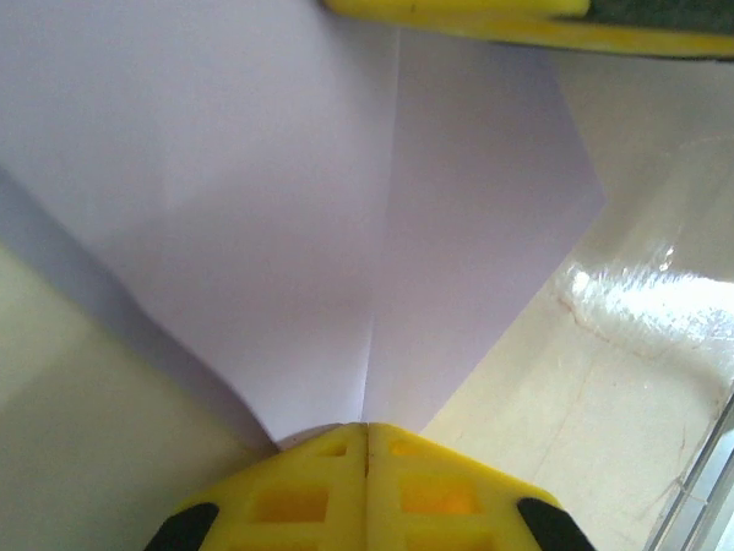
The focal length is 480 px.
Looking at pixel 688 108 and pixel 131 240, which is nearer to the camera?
pixel 131 240

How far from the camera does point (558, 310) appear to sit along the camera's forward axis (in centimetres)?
12.4

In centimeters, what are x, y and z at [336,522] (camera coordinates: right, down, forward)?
(-0.4, 3.1, 6.0)

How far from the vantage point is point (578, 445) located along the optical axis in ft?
0.467

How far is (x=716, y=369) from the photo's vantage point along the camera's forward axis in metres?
0.192

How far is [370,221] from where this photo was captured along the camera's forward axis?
87 millimetres

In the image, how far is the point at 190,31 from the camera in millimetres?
65

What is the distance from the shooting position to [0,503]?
62 mm

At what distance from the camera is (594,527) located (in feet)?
0.515

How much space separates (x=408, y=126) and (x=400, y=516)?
0.064 meters

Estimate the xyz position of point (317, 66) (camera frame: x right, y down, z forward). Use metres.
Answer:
(-0.008, -0.033, 0.076)

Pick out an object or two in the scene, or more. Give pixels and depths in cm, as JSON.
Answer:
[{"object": "paper", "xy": [335, 198], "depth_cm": 8.2}]

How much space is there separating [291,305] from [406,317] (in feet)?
0.084

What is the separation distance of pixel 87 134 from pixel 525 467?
124 millimetres

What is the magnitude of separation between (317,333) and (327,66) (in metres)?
0.045

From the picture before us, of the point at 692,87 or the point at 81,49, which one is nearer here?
the point at 81,49

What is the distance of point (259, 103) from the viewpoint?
7.2 cm
